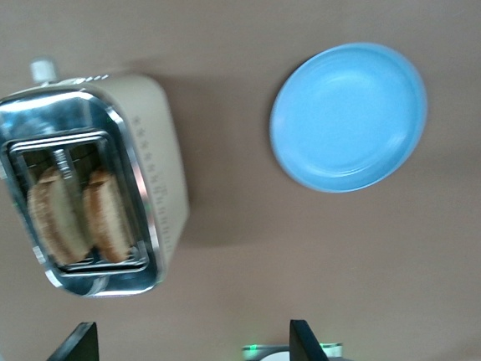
Would the toaster be in the half of this photo touching the neighbouring image if the neighbour went on the right? Return JSON.

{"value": "no"}

If we cropped this photo down to only its left half, would the toaster still be in it? Return JSON.

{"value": "yes"}

For the quickest grab of the blue plate at pixel [350, 113], should the gripper parked at the left or right edge of the picture be used? Return JSON.

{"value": "right"}

